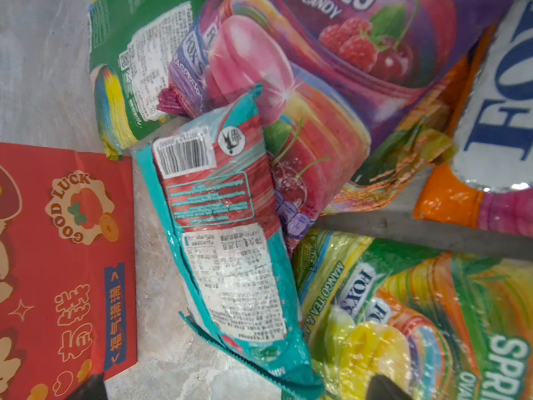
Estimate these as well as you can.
[request] how much to move the arm left or right and up or down so it lines up with the teal packet located at [205, 168]
In cm, please. A rough figure will do.
[reply] Shift 1 cm left and 6 cm up.
[request] if the hand moves 3.1 cm straight ahead, does it still fall short of the teal packet located at [205, 168]
[reply] Yes.
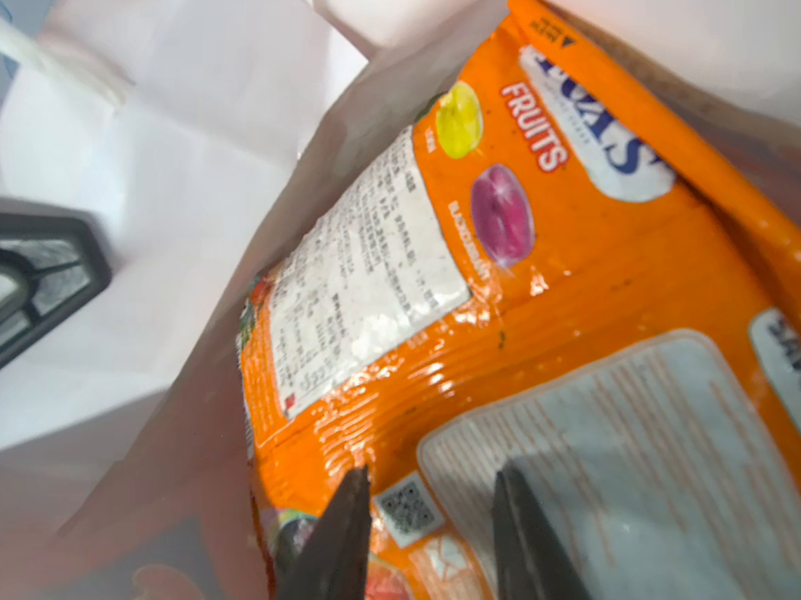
[request] how much to move the arm left or right and up or down so it lines up with the orange snack packet
In cm, please. A rough figure will do.
[reply] Shift 2 cm right and 4 cm up.
[request] if the hand moves 2 cm straight ahead, does it still fall short of the orange snack packet
[reply] No.
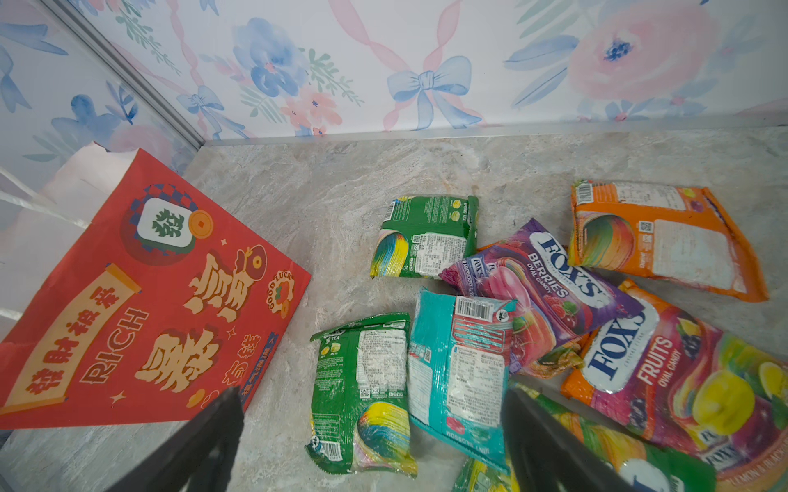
[request] if the hand moves 9.1 cm straight ahead, does it still fall short of the teal packet located at [461, 335]
[reply] Yes.
